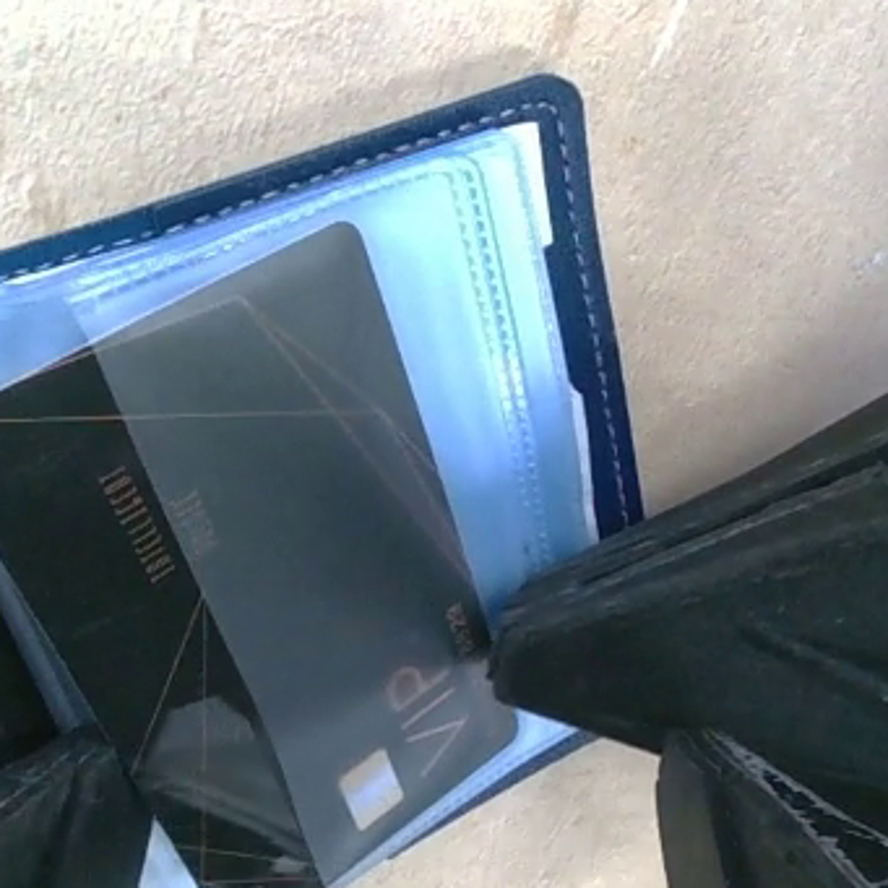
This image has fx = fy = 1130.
What's the grasp width for the black credit card, in centimetres? Round it.
Answer:
5 centimetres
From the camera, how far is the card holder near column 457, row 191, in centimetres? Round it.
Answer:
14 centimetres
